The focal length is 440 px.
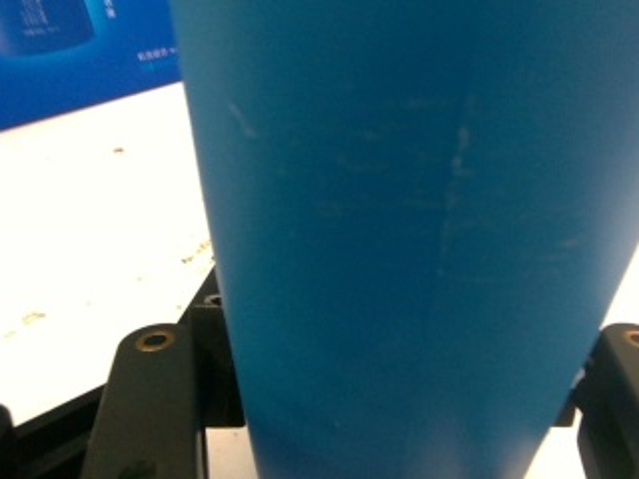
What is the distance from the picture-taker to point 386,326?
0.164 ft

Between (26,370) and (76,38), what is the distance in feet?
0.852

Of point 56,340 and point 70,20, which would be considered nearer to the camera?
point 56,340

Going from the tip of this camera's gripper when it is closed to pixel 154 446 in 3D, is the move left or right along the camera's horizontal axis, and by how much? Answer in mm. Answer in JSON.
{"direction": "left", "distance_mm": 32}

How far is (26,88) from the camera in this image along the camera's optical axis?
1.021 feet

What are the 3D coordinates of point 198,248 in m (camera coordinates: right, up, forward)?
(-0.058, -0.004, 0.213)

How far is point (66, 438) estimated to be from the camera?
68mm

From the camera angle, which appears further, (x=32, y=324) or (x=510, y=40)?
(x=32, y=324)

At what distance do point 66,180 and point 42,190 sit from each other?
0.014m

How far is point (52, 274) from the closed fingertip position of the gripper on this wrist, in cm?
15.9

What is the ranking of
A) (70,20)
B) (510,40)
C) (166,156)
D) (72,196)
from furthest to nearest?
(70,20), (166,156), (72,196), (510,40)

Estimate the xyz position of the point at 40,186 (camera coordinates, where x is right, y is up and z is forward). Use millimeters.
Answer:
(-162, 31, 256)

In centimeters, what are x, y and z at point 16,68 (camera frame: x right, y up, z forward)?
(-20.7, 11.7, 30.1)

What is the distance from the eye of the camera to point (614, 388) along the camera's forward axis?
0.064 meters

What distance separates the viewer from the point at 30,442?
0.064 m

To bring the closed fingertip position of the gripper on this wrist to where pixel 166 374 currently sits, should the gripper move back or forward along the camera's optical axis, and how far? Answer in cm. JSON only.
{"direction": "back", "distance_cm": 4.6}

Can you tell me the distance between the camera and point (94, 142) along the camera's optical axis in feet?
0.984

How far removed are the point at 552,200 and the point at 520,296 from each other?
0.012 meters

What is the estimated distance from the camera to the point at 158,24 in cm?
35.5

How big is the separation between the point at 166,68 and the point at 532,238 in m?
0.397

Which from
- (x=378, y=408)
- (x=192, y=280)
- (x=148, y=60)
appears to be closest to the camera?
(x=378, y=408)

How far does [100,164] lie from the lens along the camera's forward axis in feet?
0.909

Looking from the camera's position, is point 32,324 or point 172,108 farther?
point 172,108

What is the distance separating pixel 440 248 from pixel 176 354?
48 mm

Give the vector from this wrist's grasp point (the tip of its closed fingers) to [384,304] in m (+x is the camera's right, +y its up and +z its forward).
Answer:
(-0.005, -0.001, -0.064)

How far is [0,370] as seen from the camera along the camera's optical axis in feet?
0.523
